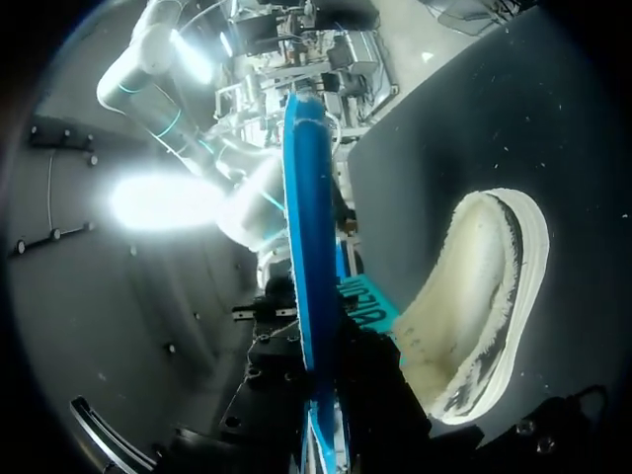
Seen from the camera, the spot at pixel (209,326) lies at a depth of 3.406 m.
Comparing the spot at pixel (363,246) with the spot at pixel (390,192), the nearer to the camera is the spot at pixel (390,192).
Of the spot at pixel (377,74) and the spot at pixel (321,395), the camera is closer to the spot at pixel (321,395).
The camera sees the spot at pixel (184,276) at a depth of 2.930 m.
The straight-line distance between the spot at pixel (184,276) and the spot at pixel (363,246) is 3.402 m.
The spot at pixel (382,193) is at a depth of 0.394 m.
